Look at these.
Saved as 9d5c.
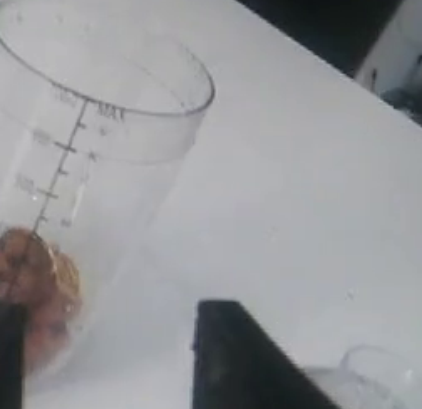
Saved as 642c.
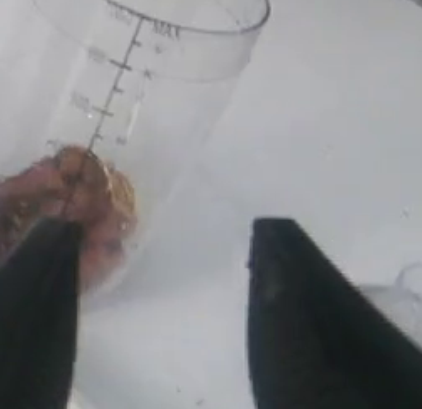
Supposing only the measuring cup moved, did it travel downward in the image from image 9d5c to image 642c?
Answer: no
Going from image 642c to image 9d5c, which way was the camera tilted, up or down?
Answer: up
